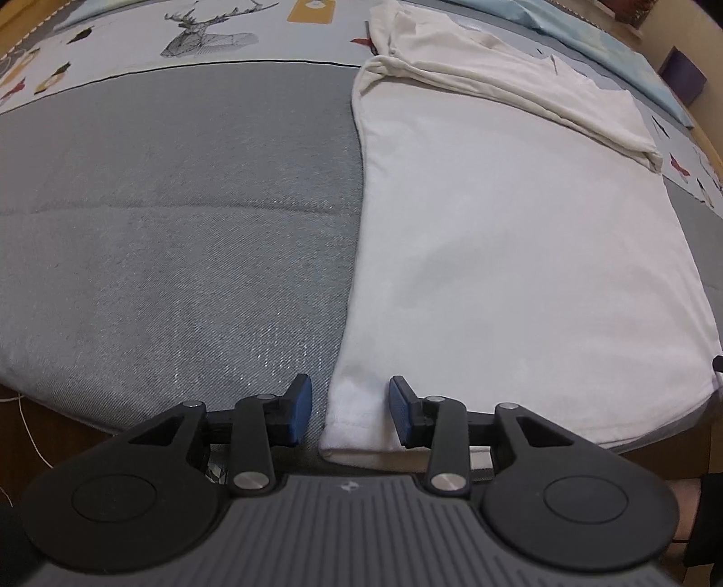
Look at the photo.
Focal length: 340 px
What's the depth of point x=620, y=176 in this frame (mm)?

approx. 296 mm

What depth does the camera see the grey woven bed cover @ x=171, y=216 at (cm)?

approx. 19.7 cm

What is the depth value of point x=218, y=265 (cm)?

approx. 18.9 cm

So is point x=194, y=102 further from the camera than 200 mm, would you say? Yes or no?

yes

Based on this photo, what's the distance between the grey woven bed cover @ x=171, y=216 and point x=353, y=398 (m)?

approx. 0.164 m

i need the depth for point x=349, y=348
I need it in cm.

approx. 17.9 cm

